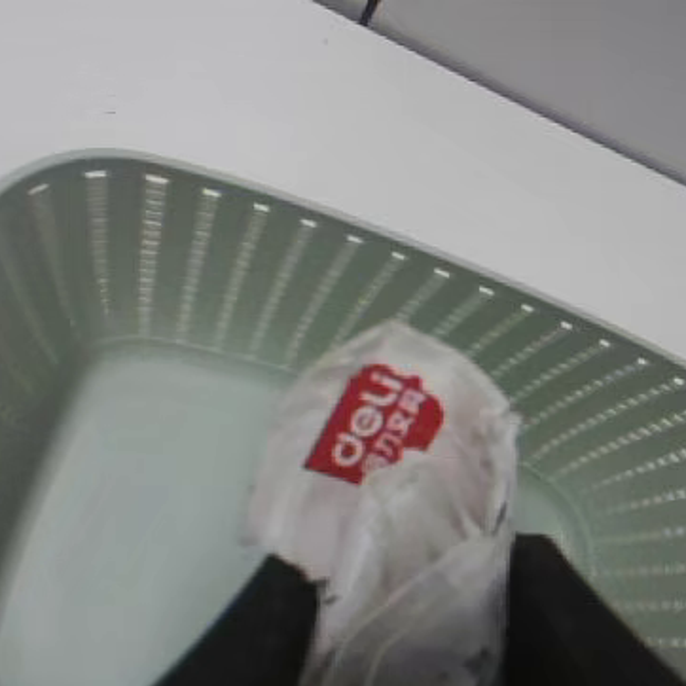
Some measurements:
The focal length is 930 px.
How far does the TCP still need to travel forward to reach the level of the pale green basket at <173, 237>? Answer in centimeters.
11.7cm
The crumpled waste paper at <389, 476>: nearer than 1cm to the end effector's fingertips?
nope
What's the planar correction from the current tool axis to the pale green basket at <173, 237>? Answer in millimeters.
left 54mm, up 22mm
